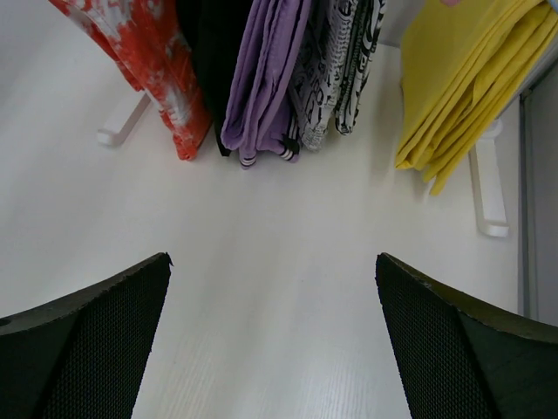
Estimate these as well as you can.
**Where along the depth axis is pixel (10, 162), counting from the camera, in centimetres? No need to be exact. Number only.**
50

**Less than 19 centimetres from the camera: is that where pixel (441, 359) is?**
Yes

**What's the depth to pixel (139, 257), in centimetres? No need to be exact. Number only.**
44

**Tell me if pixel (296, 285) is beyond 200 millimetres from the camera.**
Yes

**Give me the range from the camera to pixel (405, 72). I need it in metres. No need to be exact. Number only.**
0.50

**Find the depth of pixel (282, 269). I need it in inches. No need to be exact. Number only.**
17

